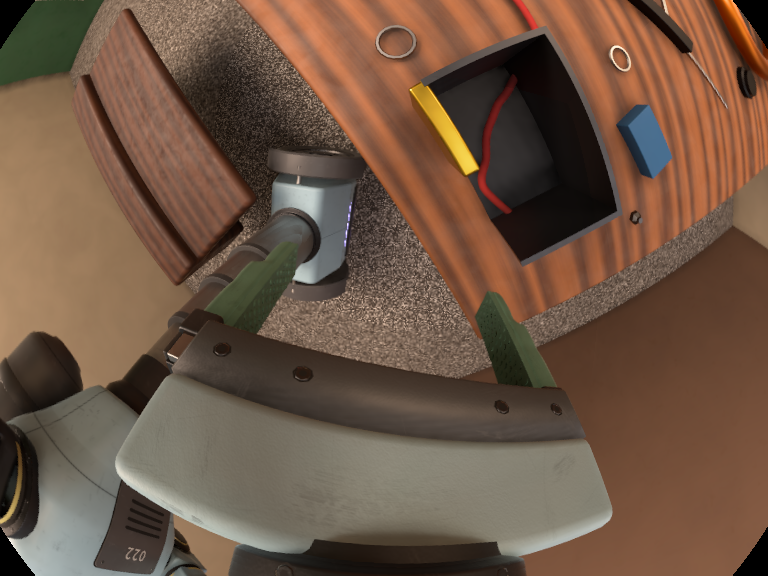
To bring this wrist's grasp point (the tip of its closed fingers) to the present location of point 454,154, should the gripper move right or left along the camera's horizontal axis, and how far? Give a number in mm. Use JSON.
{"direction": "right", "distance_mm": 50}

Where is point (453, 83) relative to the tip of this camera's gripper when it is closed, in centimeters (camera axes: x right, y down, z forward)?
(6.5, -20.3, 6.2)

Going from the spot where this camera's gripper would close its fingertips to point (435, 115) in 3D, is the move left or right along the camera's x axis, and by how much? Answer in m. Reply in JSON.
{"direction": "right", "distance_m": 0.034}

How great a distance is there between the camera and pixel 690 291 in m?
0.841

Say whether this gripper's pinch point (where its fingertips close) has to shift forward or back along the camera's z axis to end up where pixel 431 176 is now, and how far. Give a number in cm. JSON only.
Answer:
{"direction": "forward", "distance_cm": 16.3}

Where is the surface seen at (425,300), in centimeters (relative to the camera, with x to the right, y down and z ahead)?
(20.7, 6.2, 134.8)

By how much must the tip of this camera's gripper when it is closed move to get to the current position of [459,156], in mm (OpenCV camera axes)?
(54, -99, 37)

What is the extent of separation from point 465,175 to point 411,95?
0.252 ft

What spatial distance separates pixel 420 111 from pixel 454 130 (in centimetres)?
4.2

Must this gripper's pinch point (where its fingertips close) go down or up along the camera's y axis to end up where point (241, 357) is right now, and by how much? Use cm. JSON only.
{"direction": "down", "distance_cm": 1.9}

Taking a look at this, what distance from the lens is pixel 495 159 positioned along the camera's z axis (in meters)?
0.287

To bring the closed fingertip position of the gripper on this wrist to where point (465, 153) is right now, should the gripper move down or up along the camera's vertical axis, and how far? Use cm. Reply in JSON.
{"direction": "up", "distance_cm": 10.1}

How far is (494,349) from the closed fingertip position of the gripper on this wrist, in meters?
0.066

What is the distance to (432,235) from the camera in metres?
0.358

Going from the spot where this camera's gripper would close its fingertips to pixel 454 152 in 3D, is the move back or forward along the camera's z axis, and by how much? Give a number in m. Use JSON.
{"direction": "forward", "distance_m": 0.036}

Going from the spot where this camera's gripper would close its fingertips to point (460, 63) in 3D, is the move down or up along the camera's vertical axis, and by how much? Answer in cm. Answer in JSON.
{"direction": "up", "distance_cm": 16.1}

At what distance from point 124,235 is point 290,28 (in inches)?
71.28

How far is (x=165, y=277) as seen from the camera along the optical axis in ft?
4.529

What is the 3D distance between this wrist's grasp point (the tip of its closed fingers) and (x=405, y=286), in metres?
1.171

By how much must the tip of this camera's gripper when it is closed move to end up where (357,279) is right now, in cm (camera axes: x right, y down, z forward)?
(-13.5, -3.8, 117.9)
